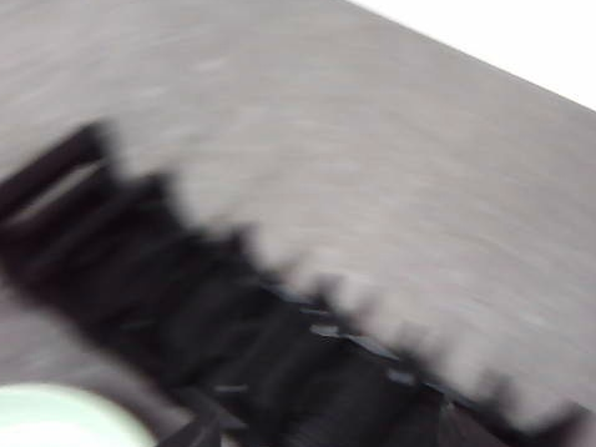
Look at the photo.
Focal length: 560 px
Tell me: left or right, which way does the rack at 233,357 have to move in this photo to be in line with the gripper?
Right
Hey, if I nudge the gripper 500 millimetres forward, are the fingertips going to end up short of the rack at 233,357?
Nope
